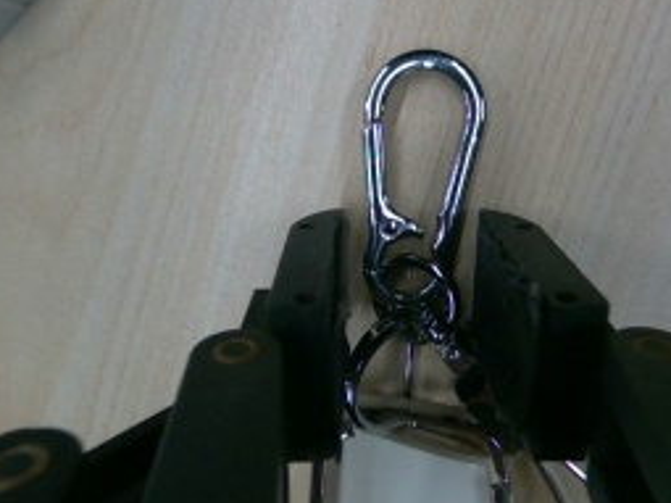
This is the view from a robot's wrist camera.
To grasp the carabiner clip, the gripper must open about two centimetres.
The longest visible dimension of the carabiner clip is four centimetres.
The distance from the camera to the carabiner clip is ten centimetres.
